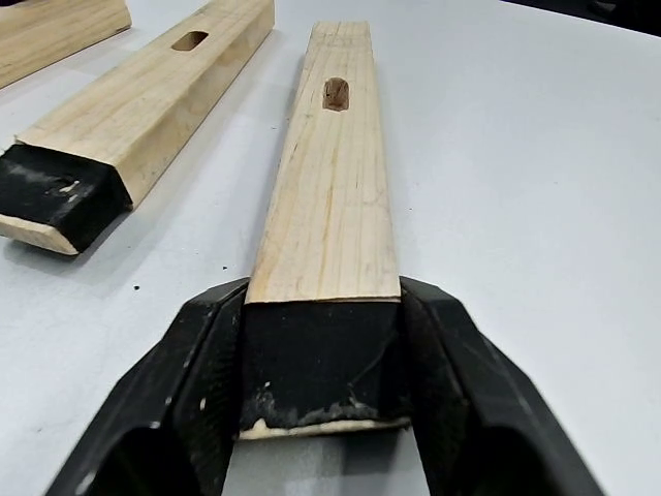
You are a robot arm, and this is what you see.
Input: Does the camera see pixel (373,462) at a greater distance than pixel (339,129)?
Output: No
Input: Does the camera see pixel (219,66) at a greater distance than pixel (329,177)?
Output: Yes
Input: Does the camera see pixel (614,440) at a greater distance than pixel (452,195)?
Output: No
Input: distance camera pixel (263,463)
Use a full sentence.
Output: From where the picture was taken, pixel (263,463) is about 8.5 cm away.
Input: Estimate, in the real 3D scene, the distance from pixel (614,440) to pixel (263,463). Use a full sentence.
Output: Going straight from pixel (614,440) to pixel (263,463) covers 9.9 cm.
